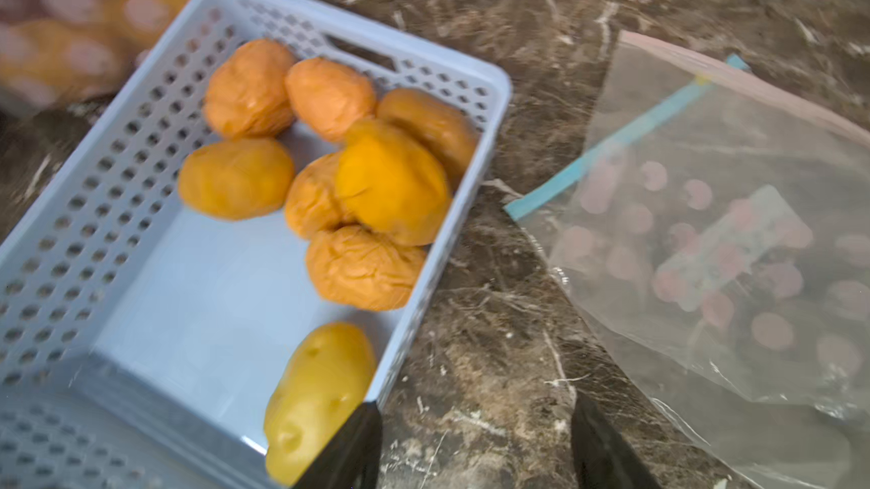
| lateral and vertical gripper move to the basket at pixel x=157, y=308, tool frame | 10.3 inches left; 3.6 inches down |
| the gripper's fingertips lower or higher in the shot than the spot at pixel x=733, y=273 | lower |
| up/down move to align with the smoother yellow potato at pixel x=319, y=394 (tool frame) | 3.7 inches down |
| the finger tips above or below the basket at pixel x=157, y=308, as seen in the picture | below |
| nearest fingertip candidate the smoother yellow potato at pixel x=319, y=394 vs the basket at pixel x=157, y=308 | the smoother yellow potato |
